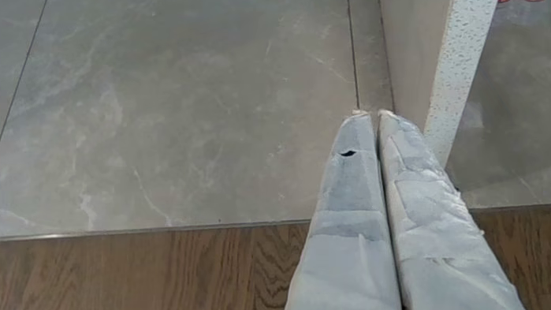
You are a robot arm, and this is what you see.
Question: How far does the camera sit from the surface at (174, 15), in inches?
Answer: about 40.8 in

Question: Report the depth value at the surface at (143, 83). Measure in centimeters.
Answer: about 95.3 cm

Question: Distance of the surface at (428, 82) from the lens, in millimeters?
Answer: about 551 mm

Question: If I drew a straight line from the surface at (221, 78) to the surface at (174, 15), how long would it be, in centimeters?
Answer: about 19.5 cm

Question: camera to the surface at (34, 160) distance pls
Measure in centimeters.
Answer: about 89.1 cm

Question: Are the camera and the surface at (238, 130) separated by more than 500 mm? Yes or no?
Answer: yes

